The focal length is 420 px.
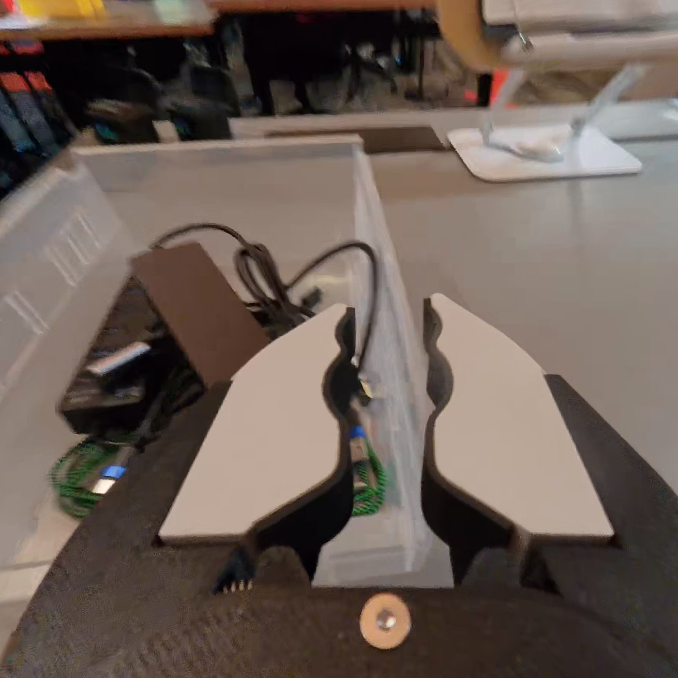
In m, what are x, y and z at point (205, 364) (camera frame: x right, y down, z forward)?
(-0.073, 0.014, 0.249)

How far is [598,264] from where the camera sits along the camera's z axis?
356 mm

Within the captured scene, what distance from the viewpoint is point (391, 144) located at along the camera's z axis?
589 millimetres

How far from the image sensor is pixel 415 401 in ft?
0.524

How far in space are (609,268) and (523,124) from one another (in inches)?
15.30

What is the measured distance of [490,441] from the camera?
0.247 feet

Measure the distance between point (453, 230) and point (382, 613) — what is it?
1.339ft

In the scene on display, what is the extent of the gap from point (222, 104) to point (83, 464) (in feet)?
1.665

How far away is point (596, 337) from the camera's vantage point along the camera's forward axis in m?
0.291

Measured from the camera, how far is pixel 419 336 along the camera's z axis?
30.9 cm

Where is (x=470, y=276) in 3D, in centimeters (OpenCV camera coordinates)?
(12.0, -5.6, 35.9)

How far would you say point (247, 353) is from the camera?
256 millimetres

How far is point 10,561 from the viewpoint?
0.741ft

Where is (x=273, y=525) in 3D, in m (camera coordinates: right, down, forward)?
(-0.010, 0.029, 0.067)

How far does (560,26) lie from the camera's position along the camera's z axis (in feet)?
1.232
